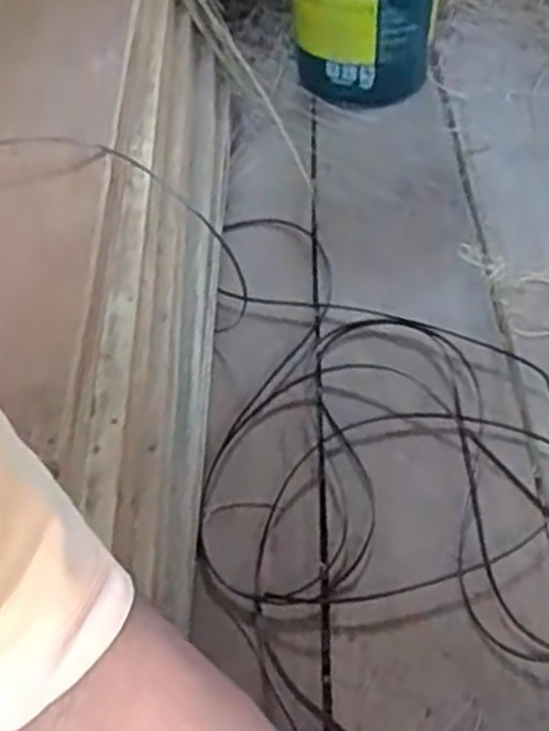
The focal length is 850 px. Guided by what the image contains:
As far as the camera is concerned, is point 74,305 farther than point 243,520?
No

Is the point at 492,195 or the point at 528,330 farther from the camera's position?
the point at 492,195

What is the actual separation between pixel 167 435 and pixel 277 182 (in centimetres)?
73.8

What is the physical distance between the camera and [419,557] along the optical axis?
916 millimetres

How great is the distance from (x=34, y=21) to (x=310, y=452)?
2.427 ft

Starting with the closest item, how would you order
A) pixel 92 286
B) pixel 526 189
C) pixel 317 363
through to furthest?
1. pixel 92 286
2. pixel 317 363
3. pixel 526 189

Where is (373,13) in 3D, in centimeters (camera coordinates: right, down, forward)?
(17.5, -61.0, 151.5)

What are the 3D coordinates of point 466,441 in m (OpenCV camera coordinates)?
(0.239, 0.094, 1.035)

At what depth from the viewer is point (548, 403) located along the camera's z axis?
106.5 cm

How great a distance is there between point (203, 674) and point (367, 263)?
1112 mm

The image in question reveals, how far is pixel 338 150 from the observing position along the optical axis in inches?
63.27

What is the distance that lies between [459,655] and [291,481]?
0.986 feet

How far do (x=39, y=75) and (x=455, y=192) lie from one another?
0.686 meters

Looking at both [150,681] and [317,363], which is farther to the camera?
[317,363]

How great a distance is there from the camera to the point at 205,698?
0.909ft

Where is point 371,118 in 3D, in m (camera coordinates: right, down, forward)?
(0.185, -0.461, 1.621)

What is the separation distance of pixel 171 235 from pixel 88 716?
0.846 meters

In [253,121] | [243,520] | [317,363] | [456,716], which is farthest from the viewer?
[253,121]

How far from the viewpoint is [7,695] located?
260 millimetres

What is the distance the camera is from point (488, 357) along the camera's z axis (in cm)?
113.0

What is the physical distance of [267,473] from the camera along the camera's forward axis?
104.5cm

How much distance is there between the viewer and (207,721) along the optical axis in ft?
0.895

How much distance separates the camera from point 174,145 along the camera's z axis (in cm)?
132.2
